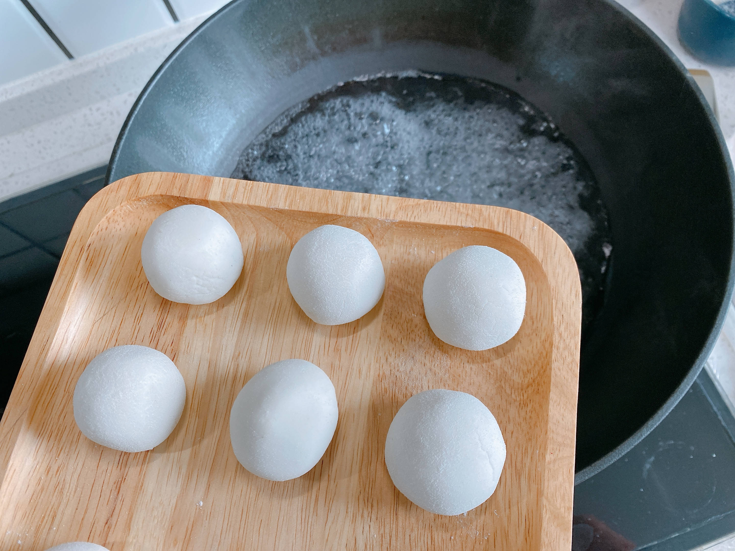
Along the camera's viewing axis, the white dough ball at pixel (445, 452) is 18 centimetres out.
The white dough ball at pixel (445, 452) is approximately 4 centimetres in width.
